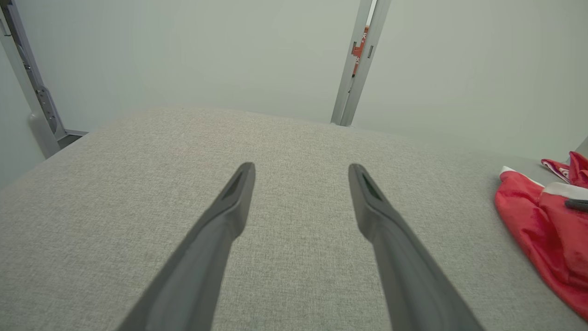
distant one of the garment at pixel (x=545, y=230), the spot at (x=86, y=239): The garment at pixel (x=545, y=230)
farther from camera (the spot at (x=532, y=290) vs the spot at (x=520, y=141)): The spot at (x=520, y=141)
the spot at (x=361, y=247) to the garment at pixel (x=545, y=230) dist: 208 mm
the spot at (x=448, y=214) range from camera: 273 mm
closer to camera (the spot at (x=361, y=247) vs the spot at (x=184, y=36)): The spot at (x=361, y=247)
